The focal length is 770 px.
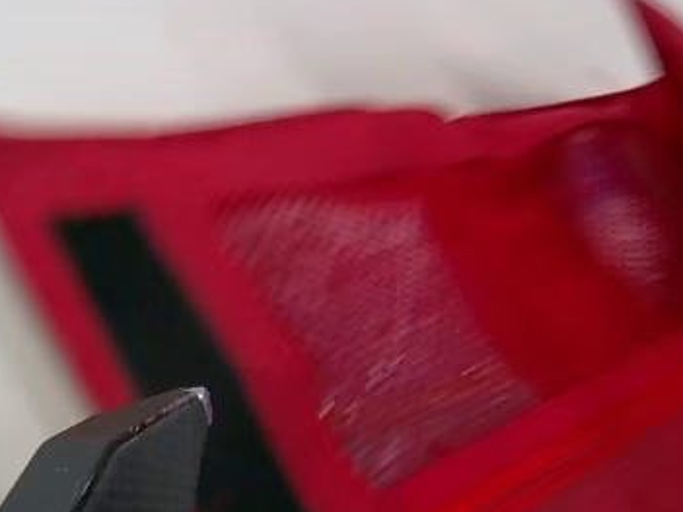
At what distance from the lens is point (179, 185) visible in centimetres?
21.8

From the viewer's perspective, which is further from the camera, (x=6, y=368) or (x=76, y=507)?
(x=6, y=368)

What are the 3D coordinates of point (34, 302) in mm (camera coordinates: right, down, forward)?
(-67, 11, 172)

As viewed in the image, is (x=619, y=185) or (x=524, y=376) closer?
(x=524, y=376)

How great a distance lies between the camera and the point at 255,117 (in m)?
0.263

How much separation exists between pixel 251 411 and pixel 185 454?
8.0cm

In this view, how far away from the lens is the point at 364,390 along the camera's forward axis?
191mm

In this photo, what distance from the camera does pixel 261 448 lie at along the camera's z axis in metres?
0.168

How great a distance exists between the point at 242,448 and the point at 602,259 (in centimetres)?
16.2

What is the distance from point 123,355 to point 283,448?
1.62 inches

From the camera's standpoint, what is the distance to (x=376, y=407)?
188 millimetres

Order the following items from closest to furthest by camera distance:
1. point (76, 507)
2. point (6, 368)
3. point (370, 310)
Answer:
point (76, 507)
point (6, 368)
point (370, 310)

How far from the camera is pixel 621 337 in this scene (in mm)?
243

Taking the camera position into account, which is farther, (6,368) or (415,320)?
(415,320)

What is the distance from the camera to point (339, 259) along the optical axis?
22.4 centimetres

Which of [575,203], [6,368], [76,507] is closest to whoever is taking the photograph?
[76,507]

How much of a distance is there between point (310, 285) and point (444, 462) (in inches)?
2.41

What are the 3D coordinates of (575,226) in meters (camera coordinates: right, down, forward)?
(0.087, -0.010, 0.279)

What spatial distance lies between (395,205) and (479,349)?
6.0 centimetres

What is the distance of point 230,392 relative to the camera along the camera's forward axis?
0.175m

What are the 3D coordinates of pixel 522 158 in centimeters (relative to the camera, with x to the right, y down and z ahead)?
(7.1, -3.7, 29.5)

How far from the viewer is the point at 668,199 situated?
0.299 metres
